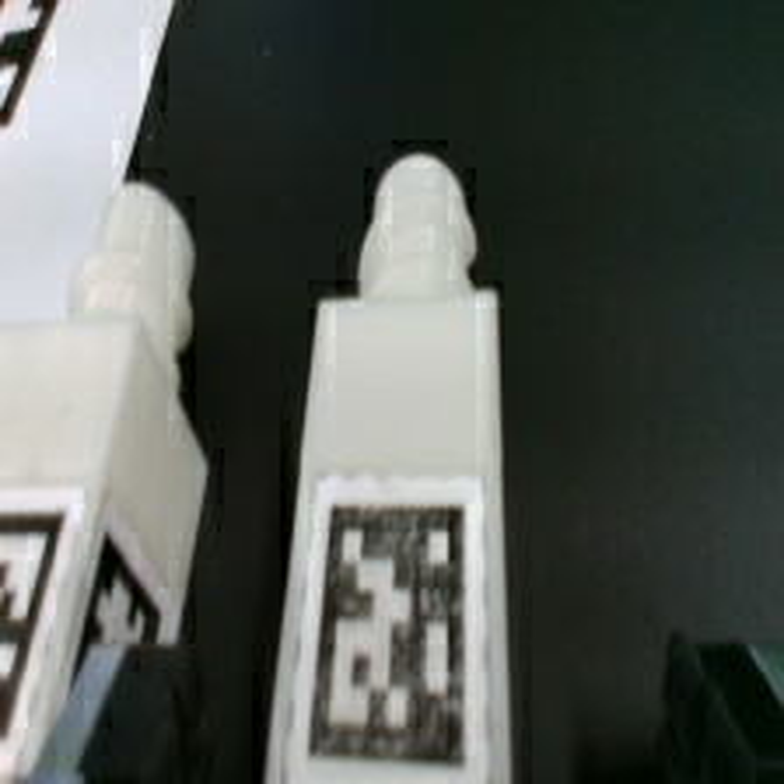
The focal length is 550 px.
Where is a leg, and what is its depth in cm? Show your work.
Position in the image: (393, 456)
Opposite edges: (302, 469), (498, 469)
Span in pixels = 498 - 302 = 196 px
Physical span: about 2.8 cm
Depth = focal length * physical span / span in pixels = 550 * 2.8 / 196 = 7.9 cm
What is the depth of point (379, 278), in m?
0.101
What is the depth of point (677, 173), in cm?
13.4
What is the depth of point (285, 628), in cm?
7.3
